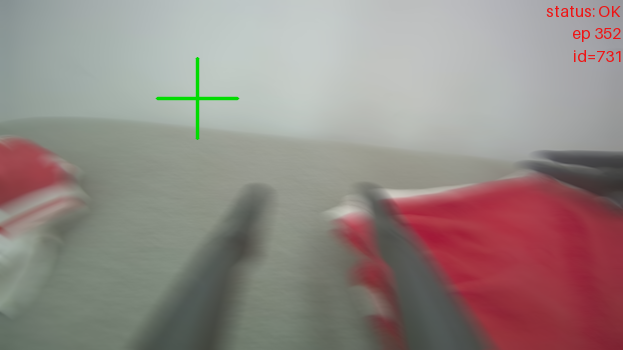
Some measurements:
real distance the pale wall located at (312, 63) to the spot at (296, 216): 0.305 m
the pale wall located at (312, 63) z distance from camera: 0.393 m
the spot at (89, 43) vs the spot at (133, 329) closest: The spot at (133, 329)
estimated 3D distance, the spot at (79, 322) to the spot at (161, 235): 0.060 m
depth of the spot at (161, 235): 0.159 m
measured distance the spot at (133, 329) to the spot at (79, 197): 0.120 m
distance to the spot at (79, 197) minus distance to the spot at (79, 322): 0.057 m
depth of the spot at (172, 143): 0.254 m
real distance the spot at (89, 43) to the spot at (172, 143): 0.283 m
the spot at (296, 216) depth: 0.194 m
